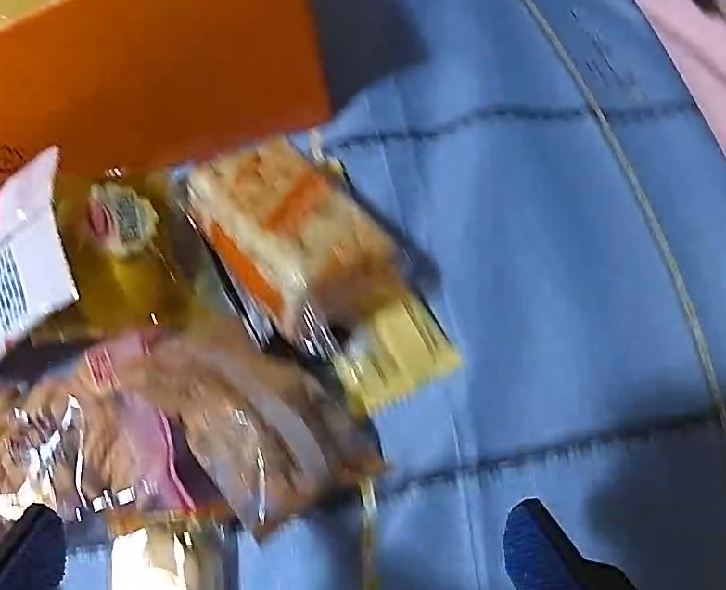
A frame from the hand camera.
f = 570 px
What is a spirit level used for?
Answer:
It is used to check whether a surface is perfectly horizontal or vertical.
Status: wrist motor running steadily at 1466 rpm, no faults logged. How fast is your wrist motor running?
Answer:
My wrist motor is running at 1466 rpm.
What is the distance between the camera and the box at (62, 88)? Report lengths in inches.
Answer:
8.5 inches
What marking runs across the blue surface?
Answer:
Dark and pale stitch-like lines
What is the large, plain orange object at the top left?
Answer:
A box
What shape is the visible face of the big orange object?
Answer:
It looks roughly rectangular, with straight edges.
